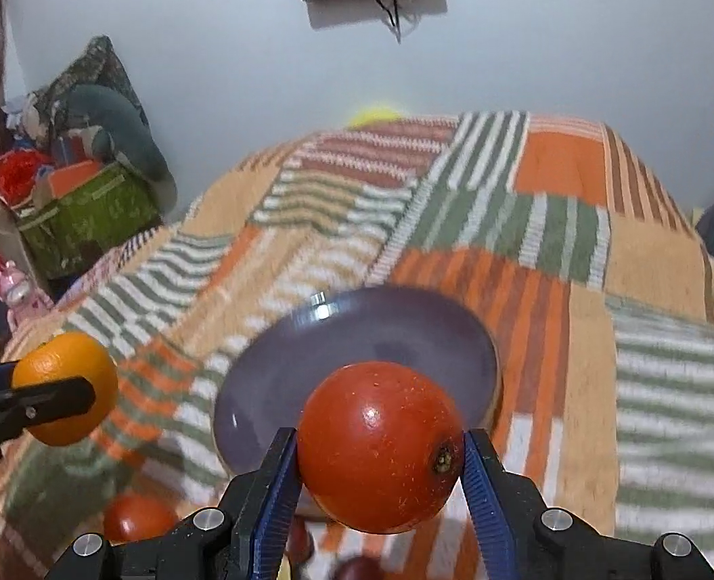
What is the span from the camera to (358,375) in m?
0.104

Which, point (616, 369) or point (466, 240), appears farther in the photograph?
point (466, 240)

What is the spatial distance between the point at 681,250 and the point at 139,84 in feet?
5.681

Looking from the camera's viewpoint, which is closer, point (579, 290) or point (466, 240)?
point (579, 290)

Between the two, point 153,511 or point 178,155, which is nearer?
point 153,511

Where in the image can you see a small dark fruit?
(357, 574)

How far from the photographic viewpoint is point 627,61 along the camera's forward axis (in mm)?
912

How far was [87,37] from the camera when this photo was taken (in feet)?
4.034

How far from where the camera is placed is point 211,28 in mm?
1174

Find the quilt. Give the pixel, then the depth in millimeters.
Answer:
(662,398), 207 millimeters

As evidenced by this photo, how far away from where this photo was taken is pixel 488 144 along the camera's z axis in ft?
1.746

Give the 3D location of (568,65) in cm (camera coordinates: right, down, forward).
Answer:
(60.0, -68.0, 99.1)

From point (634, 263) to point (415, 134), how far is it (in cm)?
35.6

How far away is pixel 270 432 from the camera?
0.829 ft

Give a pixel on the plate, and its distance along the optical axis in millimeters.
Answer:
[390,331], 303 millimeters

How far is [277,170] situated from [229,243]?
13.3 cm

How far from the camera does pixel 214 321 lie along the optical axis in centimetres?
37.6

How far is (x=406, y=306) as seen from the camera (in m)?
0.315

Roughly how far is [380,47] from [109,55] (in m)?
1.038

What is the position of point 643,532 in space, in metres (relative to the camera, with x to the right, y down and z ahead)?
(0.141, 0.115, 0.144)
